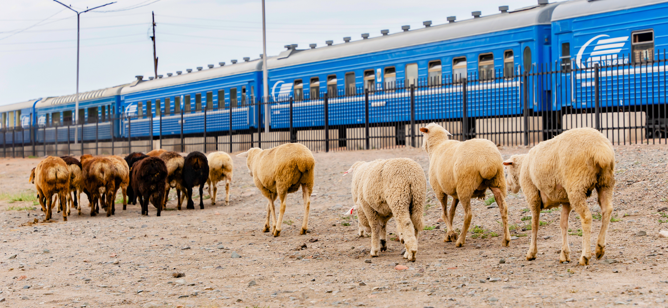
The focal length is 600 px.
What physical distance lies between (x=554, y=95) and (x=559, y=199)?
1132cm

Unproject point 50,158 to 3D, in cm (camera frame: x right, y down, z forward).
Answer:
(-567, 10, 1191)

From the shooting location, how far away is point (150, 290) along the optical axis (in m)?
5.63

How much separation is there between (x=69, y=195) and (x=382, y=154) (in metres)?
8.58

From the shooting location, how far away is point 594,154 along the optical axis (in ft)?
17.7

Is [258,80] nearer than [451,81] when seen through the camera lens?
No

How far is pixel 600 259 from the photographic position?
570cm

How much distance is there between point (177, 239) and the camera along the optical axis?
917cm

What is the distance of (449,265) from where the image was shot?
6168 mm

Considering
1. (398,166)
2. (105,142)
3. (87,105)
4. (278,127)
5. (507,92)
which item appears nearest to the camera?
(398,166)

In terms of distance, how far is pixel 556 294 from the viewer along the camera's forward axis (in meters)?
4.66

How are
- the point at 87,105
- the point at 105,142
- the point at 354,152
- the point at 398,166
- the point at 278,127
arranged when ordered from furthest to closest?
the point at 87,105 > the point at 105,142 > the point at 278,127 > the point at 354,152 > the point at 398,166

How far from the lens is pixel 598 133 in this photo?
18.4 ft

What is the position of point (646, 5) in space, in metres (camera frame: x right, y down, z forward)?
(7.60, -3.61, 14.47)

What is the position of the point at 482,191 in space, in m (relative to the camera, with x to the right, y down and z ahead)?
(1.78, 0.45, 7.16)

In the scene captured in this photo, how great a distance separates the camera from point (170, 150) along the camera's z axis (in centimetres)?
2819

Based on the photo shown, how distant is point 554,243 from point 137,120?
85.5ft

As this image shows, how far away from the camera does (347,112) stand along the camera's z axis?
20.4 metres

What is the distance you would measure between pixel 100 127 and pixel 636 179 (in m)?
28.3

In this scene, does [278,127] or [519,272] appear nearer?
[519,272]

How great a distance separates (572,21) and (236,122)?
1369cm

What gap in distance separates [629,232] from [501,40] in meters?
10.5
